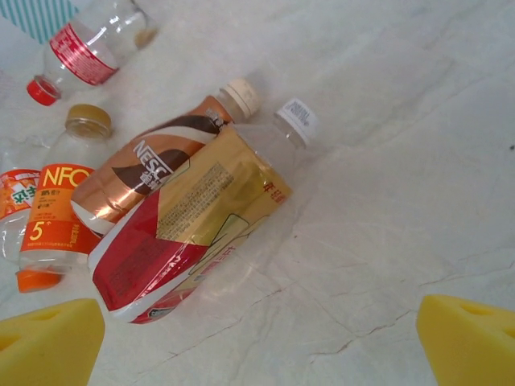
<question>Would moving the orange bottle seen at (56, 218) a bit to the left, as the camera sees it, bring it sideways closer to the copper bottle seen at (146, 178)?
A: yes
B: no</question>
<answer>B: no</answer>
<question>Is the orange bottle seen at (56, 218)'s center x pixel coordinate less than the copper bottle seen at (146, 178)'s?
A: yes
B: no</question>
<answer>A: yes</answer>
